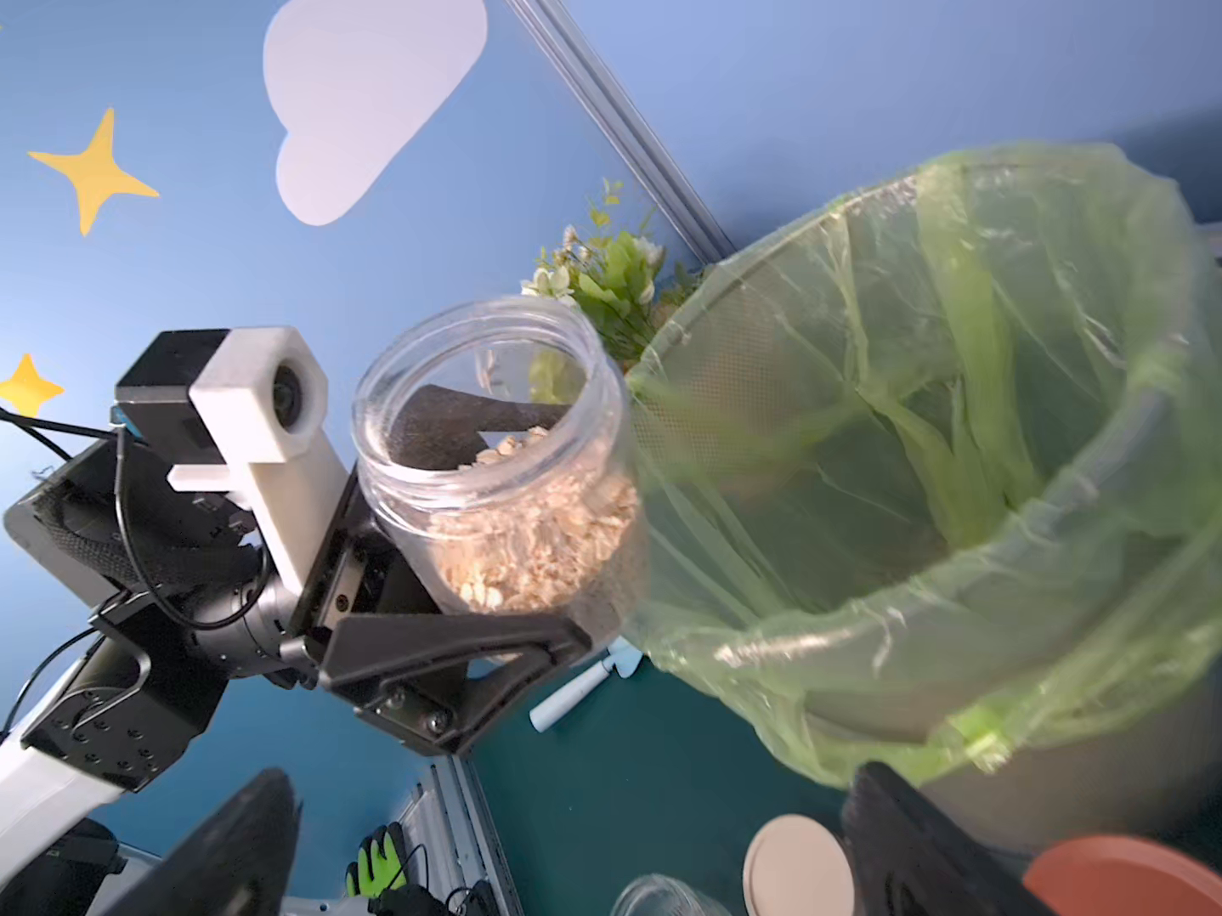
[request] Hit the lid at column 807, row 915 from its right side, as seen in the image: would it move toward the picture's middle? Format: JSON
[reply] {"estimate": "yes"}
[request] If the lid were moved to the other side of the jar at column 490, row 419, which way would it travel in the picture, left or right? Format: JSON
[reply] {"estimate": "left"}
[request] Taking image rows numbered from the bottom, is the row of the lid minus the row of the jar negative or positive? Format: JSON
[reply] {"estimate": "negative"}
